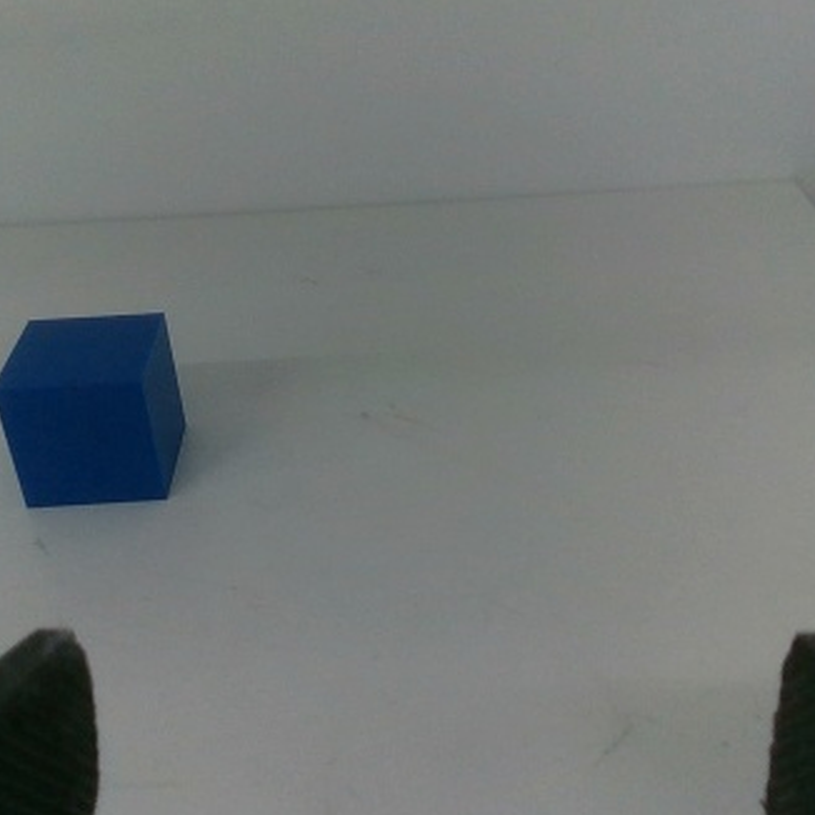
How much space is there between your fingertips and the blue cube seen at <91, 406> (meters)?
Roughly 0.290 m
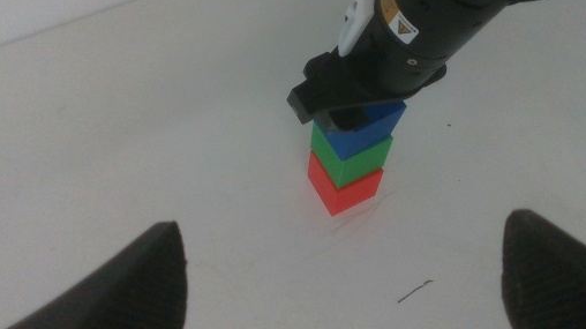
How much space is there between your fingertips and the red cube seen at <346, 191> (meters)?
Roughly 0.355 m
